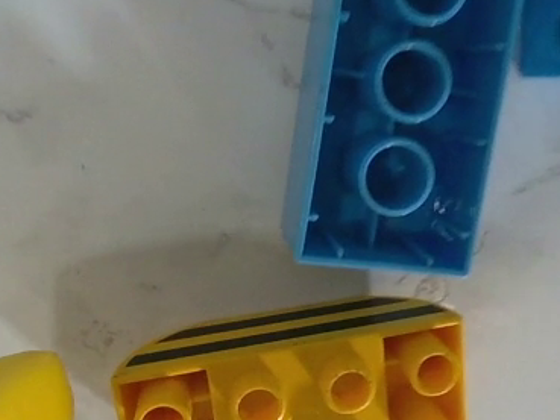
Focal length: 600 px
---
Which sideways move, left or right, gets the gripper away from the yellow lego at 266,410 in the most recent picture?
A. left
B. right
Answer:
B.
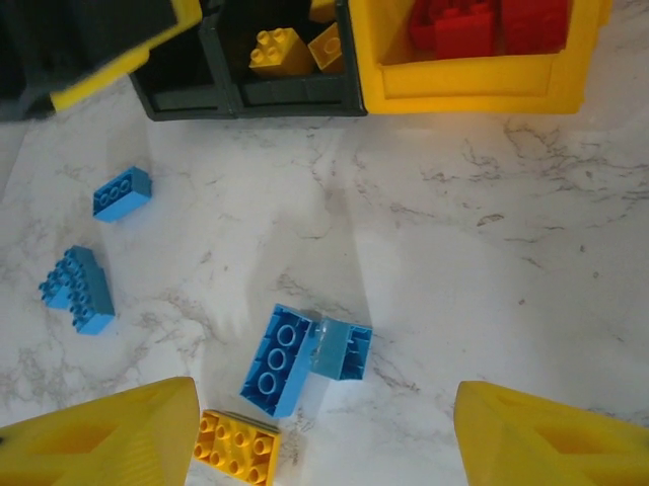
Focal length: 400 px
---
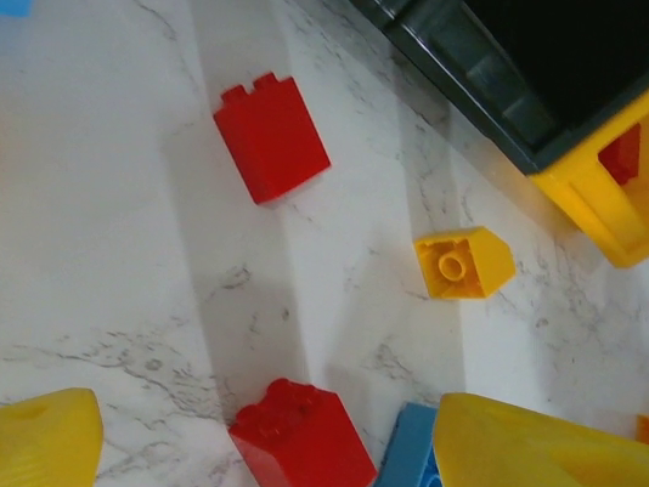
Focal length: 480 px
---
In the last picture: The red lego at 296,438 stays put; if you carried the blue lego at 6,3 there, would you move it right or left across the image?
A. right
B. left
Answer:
A.
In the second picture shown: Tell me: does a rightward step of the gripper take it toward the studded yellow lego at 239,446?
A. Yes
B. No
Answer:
B.
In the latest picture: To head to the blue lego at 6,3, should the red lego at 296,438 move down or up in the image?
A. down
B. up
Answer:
B.
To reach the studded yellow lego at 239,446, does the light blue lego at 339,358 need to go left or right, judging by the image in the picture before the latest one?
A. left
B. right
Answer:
A.
